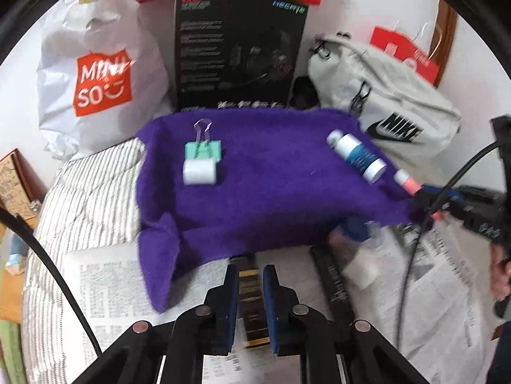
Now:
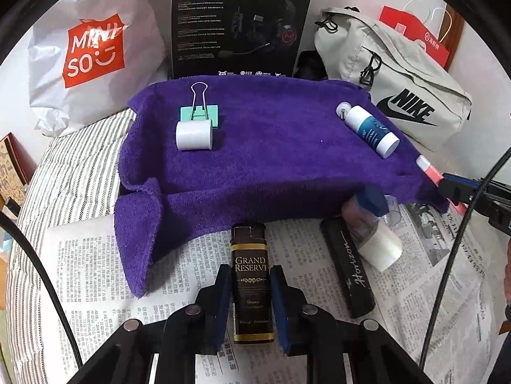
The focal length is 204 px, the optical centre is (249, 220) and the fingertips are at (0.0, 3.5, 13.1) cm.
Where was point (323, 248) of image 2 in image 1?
[311, 270]
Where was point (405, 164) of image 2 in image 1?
[390, 189]
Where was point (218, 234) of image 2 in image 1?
[223, 261]
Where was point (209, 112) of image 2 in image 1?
[212, 147]
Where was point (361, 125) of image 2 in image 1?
[350, 154]
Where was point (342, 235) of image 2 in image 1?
[328, 259]
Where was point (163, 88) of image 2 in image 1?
[169, 122]
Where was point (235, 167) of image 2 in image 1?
[236, 200]
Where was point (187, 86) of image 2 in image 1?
[191, 123]
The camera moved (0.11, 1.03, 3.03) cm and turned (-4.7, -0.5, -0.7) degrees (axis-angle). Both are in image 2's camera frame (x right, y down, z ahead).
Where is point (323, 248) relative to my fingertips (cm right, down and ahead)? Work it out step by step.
Match in image 1: (311, 270)
Lens distortion: small
Without the rotation = (311, 270) rotated by (4.7, 0.5, 0.7) degrees = (311, 253)
Shift in x = 311 − 323 = -12 px
Pixels from centre = 311 − 249 = 62 px
Depth = (focal length × move right − pixels from centre × move ahead) ÷ shift = (204 × 0.11 − 62 × 3.03) ÷ (-12) = (22.44 − 187.86) ÷ (-12) = -165.42 ÷ (-12) = 13.8 cm
Right of the camera ≈ 5.3 cm
Down from the camera ≈ 2.0 cm
Offset = (right, down, depth) − fingertips = (5.3, 2.0, 13.8) − (0.0, 3.5, 13.1) = (5.3, -1.5, 0.7) cm
Between the fingers? no
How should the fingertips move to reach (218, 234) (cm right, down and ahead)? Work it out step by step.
Match in image 1: (223, 261)
Lens distortion: small
Without the rotation = (223, 261) rotated by (4.7, 0.5, 0.7) degrees = (225, 243)
Shift in y = 243 − 234 = 9 px, too small to triangulate
Estimated depth ≈ 14.5 cm
Right of the camera = (x − centre x) × depth ÷ focal length = (218 − 249) × 14.5 ÷ 204 = -2.2 cm
Down from the camera = (y − centre y) × depth ÷ focal length = (234 − 220) × 14.5 ÷ 204 = 1.0 cm
Offset = (right, down, depth) − fingertips = (-2.2, 1.0, 14.5) − (0.0, 3.5, 13.1) = (-2.2, -2.5, 1.4) cm
Between the fingers? no
